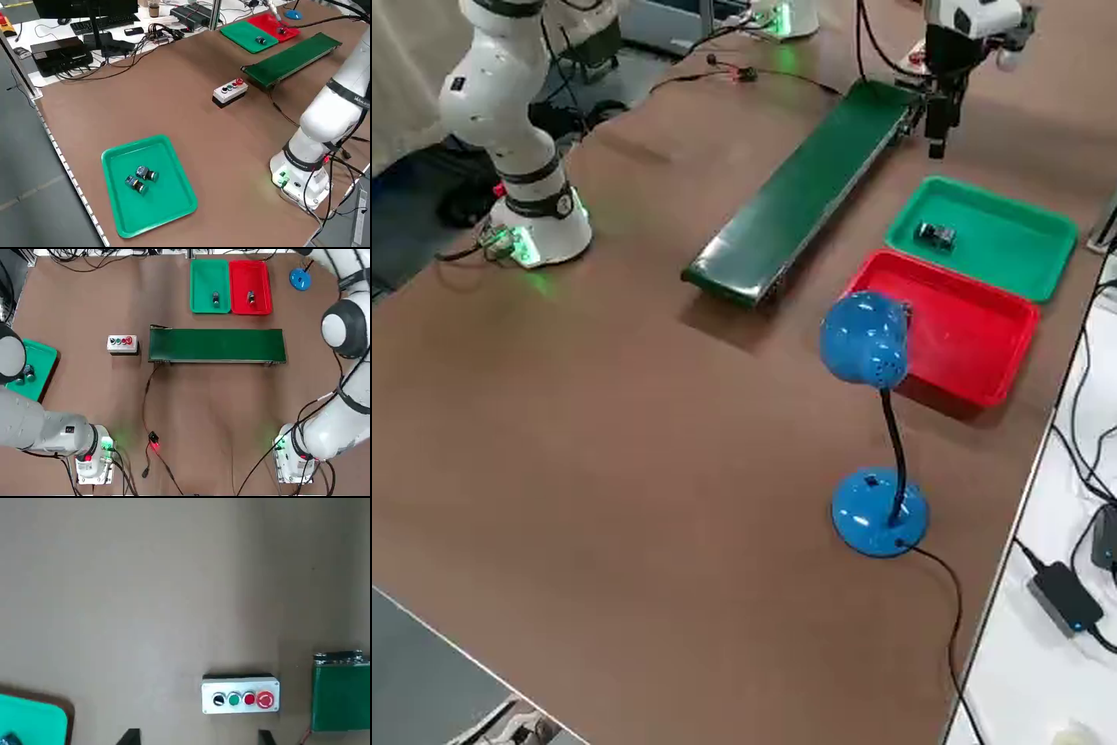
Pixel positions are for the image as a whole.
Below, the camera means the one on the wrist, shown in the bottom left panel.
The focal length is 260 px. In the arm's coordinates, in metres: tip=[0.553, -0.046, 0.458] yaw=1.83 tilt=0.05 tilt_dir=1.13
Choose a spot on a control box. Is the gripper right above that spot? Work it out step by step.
Control box: at (239, 693)
Where the gripper would land: (205, 644)
Gap right in the image ≈ 0.074 m
Gap up in the image ≈ -0.101 m
Image right, in the arm's axes = (cos(yaw), sin(yaw)) = (cos(1.83), sin(1.83)) = (-0.256, 0.967)
Image up, in the arm's axes = (-sin(yaw), cos(yaw)) = (-0.967, -0.256)
Move = gap right × image right + gap up × image up = 0.074 × (-0.256, 0.967) + (-0.101) × (-0.967, -0.256) = (0.079, 0.097) m
New position = tip + move = (0.553, -0.046) + (0.079, 0.097) = (0.632, 0.051) m
Distance to move = √(0.079² + 0.097²) = 0.125 m
Lined up (within 0.02 m)? 0.125 ≥ 0.02, so no
